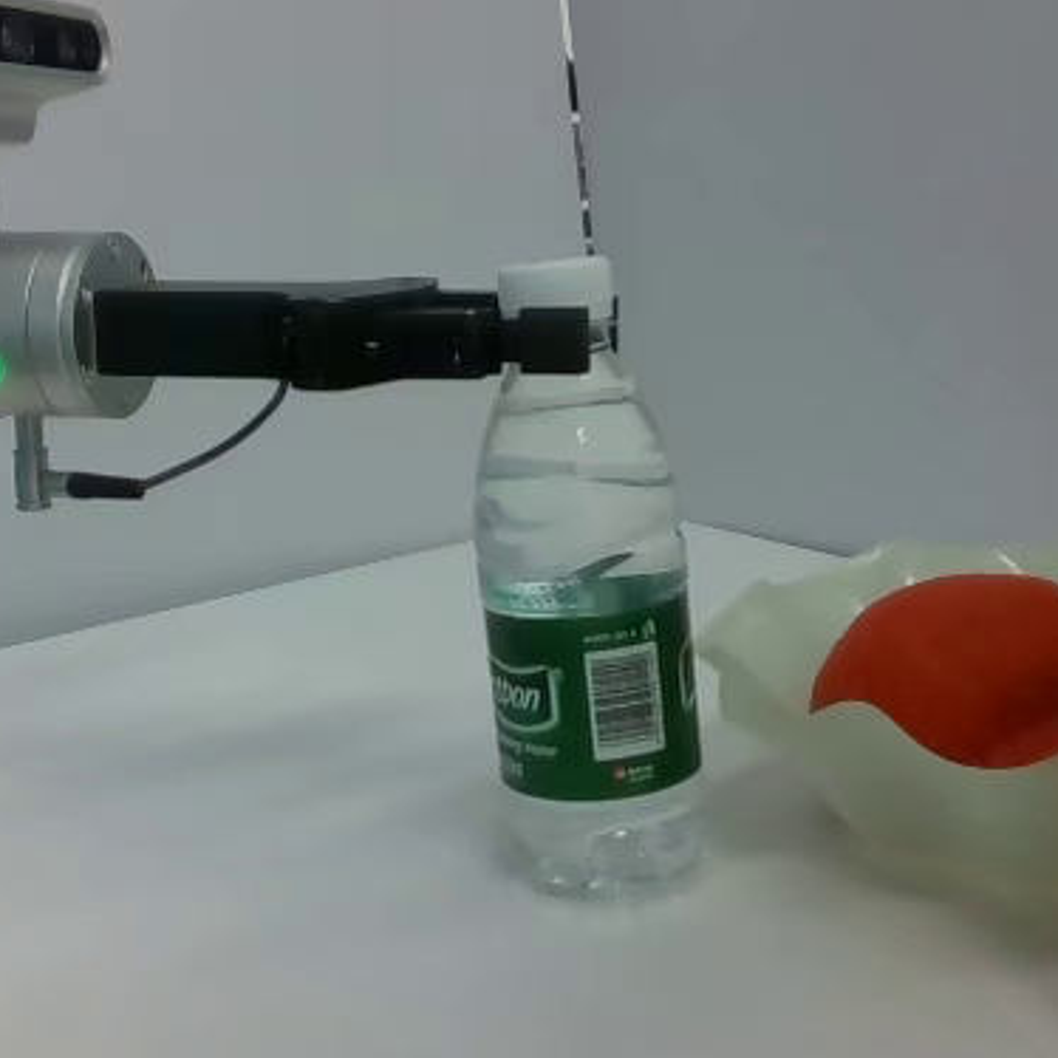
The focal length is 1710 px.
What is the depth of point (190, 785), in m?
0.64
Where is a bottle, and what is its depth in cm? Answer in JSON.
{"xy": [575, 521], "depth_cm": 46.8}
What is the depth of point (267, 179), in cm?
91.4
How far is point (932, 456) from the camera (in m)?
0.78
